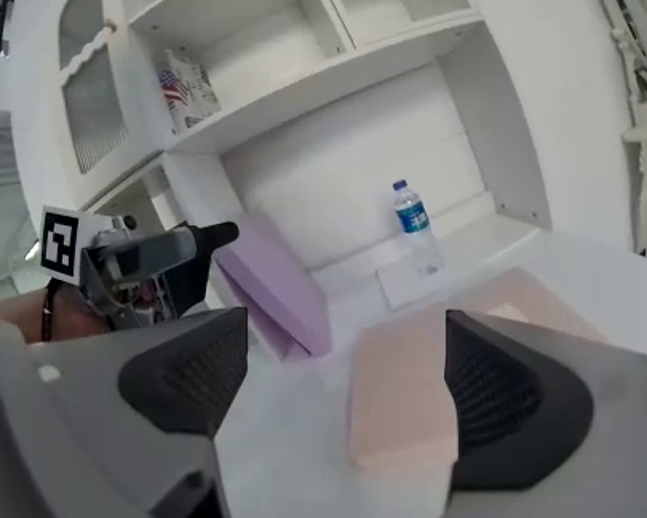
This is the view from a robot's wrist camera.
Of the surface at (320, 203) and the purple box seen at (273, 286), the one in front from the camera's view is the purple box seen at (273, 286).
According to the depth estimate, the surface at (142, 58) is 337mm from the camera.
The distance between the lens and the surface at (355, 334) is 527mm.
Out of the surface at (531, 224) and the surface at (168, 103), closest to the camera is the surface at (168, 103).
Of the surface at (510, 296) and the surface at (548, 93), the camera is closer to the surface at (510, 296).
